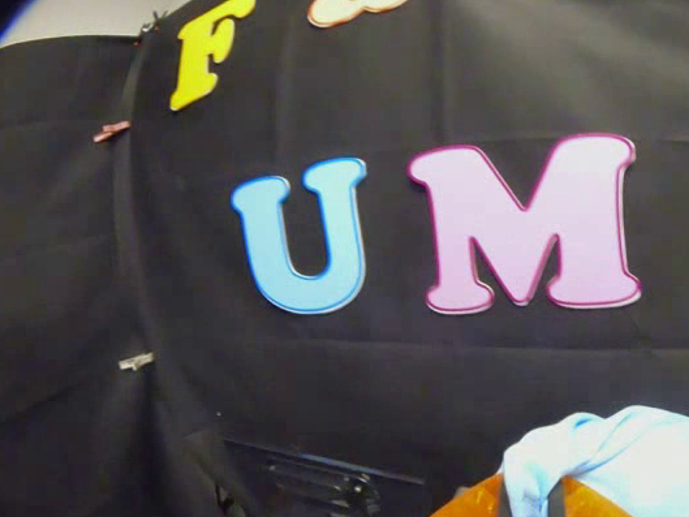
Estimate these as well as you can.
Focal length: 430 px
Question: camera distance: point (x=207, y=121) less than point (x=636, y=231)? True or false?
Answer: false

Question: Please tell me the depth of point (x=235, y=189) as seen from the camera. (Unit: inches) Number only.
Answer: 36.1

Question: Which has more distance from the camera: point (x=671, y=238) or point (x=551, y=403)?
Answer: point (x=551, y=403)

